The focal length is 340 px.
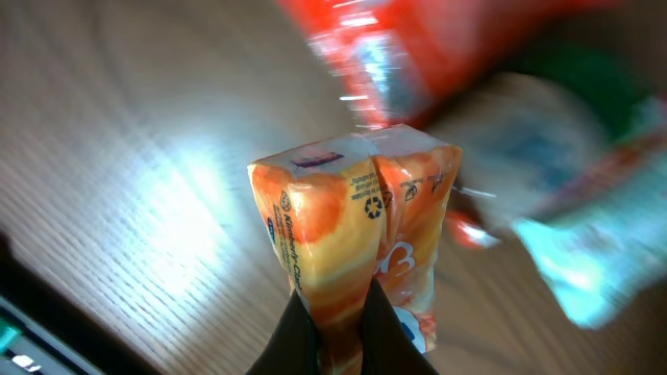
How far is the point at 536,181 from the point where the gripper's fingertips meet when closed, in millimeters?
122

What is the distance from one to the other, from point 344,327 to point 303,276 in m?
0.016

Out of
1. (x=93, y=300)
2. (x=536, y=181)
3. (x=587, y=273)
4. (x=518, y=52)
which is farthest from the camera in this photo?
(x=93, y=300)

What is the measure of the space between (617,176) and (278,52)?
0.220 m

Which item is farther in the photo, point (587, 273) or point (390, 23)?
point (587, 273)

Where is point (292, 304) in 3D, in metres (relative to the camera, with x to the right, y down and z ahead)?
(-0.009, 0.028, 0.079)

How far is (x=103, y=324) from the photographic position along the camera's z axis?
0.769ft

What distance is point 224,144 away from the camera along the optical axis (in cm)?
21.0

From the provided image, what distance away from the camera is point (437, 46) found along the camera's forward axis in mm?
171

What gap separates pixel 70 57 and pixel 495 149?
24.2 centimetres

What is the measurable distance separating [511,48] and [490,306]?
0.173 meters

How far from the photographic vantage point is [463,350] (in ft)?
0.814

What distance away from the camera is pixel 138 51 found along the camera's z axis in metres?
0.197

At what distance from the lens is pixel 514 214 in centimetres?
16.3

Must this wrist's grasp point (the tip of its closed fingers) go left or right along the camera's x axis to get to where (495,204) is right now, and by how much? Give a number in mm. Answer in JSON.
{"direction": "right", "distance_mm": 80}

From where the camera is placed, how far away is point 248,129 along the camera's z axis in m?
0.209

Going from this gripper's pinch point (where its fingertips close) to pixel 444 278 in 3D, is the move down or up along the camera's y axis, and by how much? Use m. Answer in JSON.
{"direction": "down", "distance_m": 0.030}

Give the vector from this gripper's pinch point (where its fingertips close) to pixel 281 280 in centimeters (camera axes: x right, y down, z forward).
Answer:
(-3.3, 3.0, 13.7)

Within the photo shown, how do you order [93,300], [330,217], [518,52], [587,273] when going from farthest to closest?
[93,300] → [587,273] → [518,52] → [330,217]

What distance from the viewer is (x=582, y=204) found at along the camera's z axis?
0.671 feet

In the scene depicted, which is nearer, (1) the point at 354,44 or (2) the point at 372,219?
(2) the point at 372,219

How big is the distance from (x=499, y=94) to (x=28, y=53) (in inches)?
10.43

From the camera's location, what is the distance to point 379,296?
8.1cm

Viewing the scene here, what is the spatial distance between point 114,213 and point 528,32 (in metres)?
0.271

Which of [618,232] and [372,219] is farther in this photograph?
[618,232]

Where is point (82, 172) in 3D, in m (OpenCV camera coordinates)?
(-0.157, -0.009, 0.212)

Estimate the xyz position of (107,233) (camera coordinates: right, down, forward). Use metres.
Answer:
(-0.147, 0.032, 0.222)
